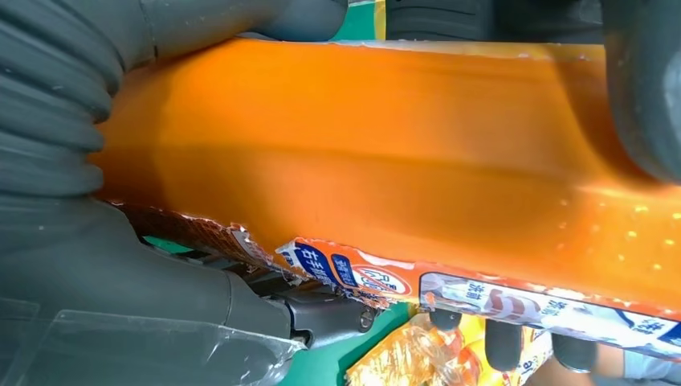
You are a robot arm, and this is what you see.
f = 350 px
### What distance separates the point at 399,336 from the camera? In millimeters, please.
Looks like 393 mm.

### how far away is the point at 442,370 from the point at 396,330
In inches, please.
3.0 in

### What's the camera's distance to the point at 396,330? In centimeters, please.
It's 38.9 cm away.

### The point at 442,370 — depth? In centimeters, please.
Close to 40.1 cm.

